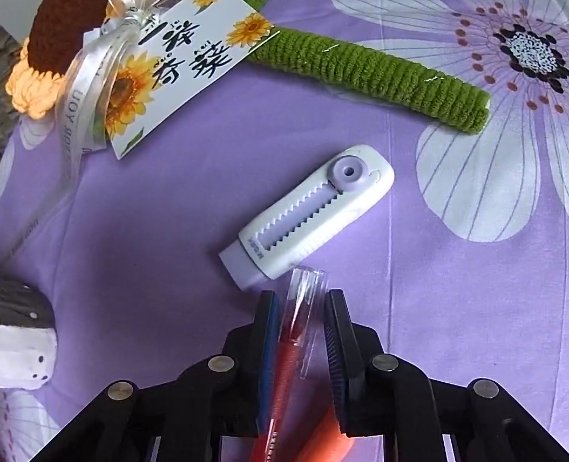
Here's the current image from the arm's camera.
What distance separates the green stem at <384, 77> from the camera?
0.134 metres.
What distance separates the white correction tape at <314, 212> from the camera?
0.129 metres.
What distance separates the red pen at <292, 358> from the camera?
0.120 metres.
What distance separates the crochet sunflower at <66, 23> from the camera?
0.184 metres.
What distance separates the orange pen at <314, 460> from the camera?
0.102 metres.
